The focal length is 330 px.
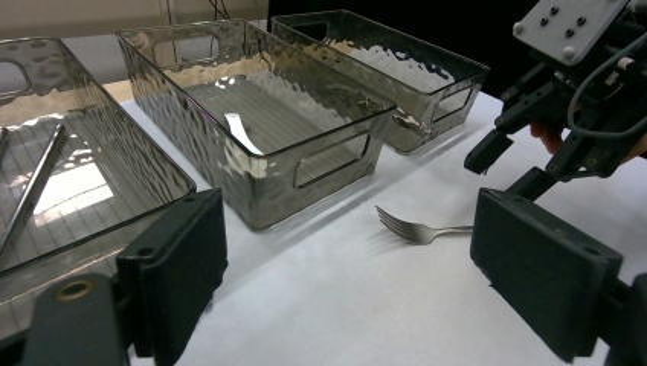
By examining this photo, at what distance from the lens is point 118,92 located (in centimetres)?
40.5

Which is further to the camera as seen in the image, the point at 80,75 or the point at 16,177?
the point at 80,75

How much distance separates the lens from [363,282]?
0.796ft

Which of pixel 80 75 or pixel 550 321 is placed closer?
pixel 550 321

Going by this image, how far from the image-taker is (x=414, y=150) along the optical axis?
0.386 m

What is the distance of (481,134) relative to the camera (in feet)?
1.436

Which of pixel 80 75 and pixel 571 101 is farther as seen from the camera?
pixel 80 75

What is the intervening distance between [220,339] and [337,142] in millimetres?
159

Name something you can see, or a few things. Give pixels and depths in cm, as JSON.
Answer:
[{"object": "fork", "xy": [415, 229], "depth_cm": 28.0}]

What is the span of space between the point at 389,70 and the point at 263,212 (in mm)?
363

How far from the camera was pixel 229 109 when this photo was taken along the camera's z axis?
39.9 cm

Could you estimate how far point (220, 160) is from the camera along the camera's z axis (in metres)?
0.255

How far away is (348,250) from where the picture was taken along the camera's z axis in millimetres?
263

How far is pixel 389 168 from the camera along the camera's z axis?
35.4 cm

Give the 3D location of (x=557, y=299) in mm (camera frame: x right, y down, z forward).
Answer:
(48, 24, 67)

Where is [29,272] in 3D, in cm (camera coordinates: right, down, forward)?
(-12.4, 3.8, 13.9)

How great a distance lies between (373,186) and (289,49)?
0.610 ft
